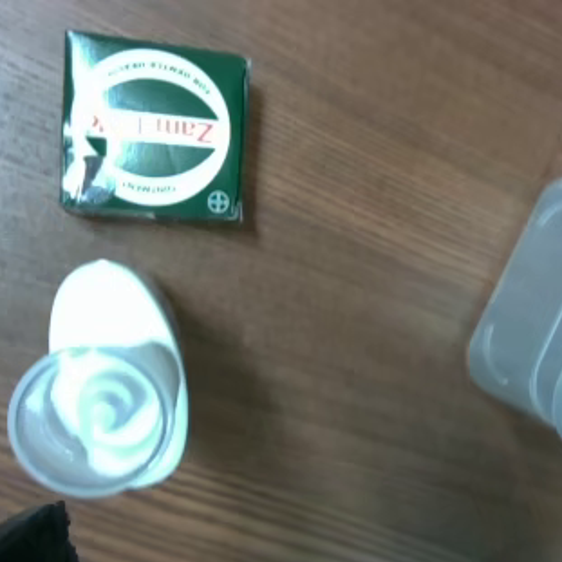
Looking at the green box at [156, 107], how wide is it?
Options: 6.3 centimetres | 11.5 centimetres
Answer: 6.3 centimetres
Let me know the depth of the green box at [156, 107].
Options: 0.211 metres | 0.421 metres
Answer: 0.211 metres
